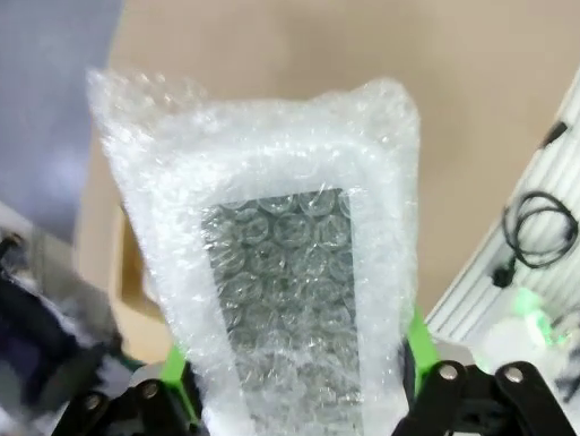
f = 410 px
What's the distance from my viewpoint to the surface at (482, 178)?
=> 19.8 inches.
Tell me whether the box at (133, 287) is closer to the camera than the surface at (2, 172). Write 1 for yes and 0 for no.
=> 1
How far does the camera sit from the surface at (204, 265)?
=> 4.2 inches.
